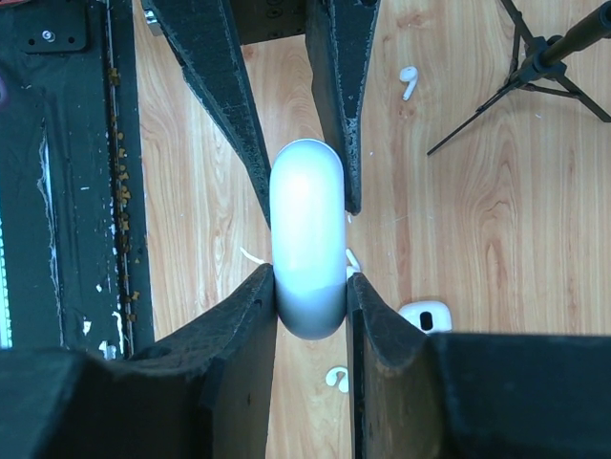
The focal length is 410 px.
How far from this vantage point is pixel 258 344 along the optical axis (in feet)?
0.34

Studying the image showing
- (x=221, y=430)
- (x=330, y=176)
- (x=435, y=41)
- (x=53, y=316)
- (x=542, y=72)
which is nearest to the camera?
(x=221, y=430)

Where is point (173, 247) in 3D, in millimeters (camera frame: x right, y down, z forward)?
(-137, 18, 436)

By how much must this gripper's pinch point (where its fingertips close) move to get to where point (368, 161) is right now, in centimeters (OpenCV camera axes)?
(6.2, -8.7, 26.8)

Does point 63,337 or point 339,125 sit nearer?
point 339,125

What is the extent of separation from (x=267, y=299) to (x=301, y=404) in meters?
0.36

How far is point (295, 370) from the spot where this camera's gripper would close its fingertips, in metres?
0.32

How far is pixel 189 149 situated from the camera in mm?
429

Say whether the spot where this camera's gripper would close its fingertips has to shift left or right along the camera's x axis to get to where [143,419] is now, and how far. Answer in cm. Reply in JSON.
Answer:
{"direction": "left", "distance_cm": 2.2}

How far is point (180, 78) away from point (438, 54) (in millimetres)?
264

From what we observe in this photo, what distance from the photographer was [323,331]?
0.13 meters

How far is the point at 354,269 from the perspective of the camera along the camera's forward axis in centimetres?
42.1

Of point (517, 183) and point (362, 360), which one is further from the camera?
point (517, 183)

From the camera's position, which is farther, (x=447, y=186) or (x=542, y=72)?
(x=447, y=186)

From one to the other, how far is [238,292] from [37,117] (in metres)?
0.42

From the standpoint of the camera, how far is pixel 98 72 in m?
0.43

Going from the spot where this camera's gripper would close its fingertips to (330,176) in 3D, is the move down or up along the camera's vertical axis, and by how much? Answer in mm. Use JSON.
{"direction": "up", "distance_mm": 33}

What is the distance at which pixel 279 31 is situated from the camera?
0.15 m

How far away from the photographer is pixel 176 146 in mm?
429

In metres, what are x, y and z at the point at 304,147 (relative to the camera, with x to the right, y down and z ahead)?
(0.000, -0.026, 0.129)

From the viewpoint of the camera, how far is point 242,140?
13.0 centimetres

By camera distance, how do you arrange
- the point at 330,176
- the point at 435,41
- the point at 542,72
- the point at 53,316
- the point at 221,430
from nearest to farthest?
the point at 221,430, the point at 330,176, the point at 542,72, the point at 435,41, the point at 53,316

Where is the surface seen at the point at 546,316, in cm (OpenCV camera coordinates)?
(25.3, 9.2, 41.4)

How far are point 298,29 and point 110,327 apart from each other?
401mm

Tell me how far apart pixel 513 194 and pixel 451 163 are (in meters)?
0.07

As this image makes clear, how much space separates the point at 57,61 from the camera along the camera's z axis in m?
0.43

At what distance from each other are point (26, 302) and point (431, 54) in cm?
49.4
